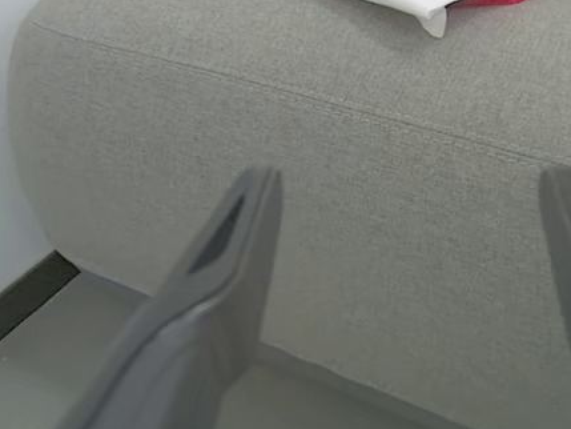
Prompt: Looking at this photo, what's the depth of pixel 401,5, in centimetres?
Response: 37.6 cm

Prompt: Using depth, how far is pixel 391,199 from pixel 461,340, in centimetres?
Response: 10.1 cm

Prompt: Camera-to-pixel 461,340 range, in centimetres?
Response: 40.8 cm

Prompt: Let me check the distance from pixel 85,117 to pixel 401,5. (Unit: centimetres)
Response: 24.9 cm

